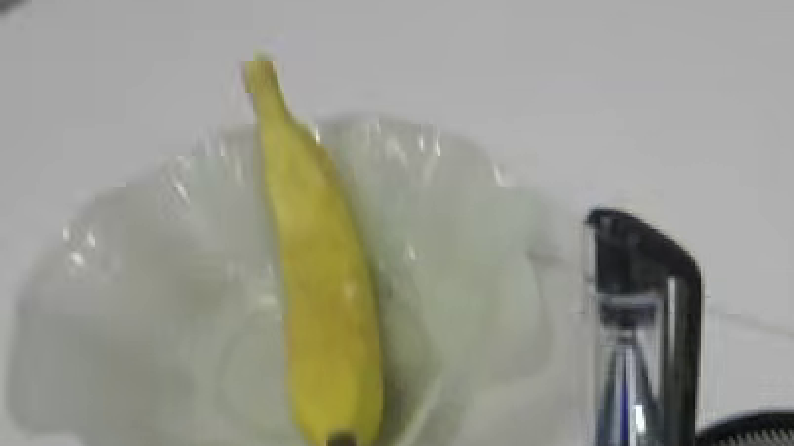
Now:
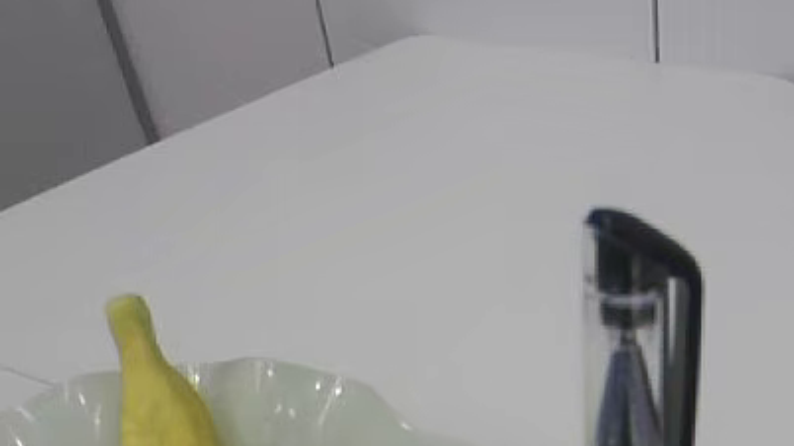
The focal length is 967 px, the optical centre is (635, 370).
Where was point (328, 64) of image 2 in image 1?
out of view
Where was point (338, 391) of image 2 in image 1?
[438, 146]
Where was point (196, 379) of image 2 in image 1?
[317, 136]
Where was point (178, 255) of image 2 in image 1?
[248, 16]
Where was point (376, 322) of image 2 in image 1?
[447, 81]
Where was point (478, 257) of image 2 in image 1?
[532, 15]
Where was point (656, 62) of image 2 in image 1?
out of view
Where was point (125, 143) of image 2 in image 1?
out of view
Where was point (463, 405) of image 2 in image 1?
[537, 158]
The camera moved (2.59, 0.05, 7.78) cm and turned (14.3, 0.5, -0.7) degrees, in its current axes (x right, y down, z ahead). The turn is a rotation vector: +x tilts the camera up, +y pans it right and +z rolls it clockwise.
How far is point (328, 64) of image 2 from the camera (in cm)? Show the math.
Match in image 1: out of view, so can't triangulate
Estimated depth ~ 115.8 cm
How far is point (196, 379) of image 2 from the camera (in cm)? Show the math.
Match in image 1: (317, 136)
Lens distortion: small
With the camera's turn undone = (317, 136) rotated by (-14.3, -0.5, 0.7) degrees = (318, 378)
Shift in x = 318 - 196 = 122 px
Pixels from centre = 318 - 635 = -317 px
Depth = (focal length * move right - pixels from centre * move ahead) / shift = (967 * 2.59 - (-317) * 7.78) / 122 = (2504.53 - (-2466.26)) / 122 = 4970.79 / 122 = 40.7 cm
